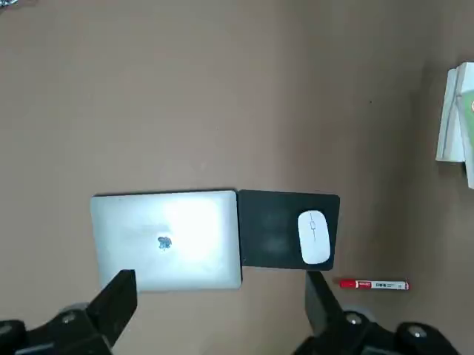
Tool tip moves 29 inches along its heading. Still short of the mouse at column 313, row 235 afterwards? No
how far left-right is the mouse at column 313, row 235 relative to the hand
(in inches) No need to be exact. right: 6
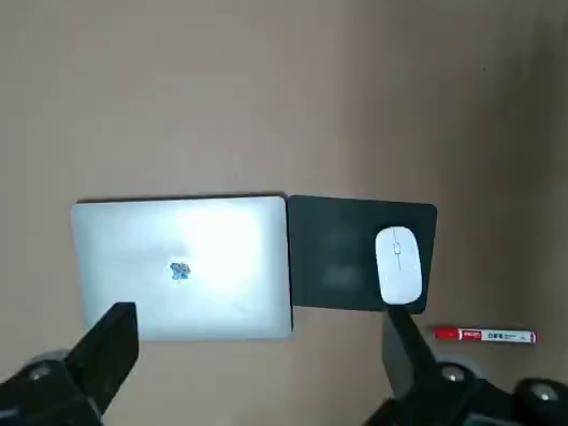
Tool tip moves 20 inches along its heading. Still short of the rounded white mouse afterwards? No
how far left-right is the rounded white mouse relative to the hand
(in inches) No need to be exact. right: 6
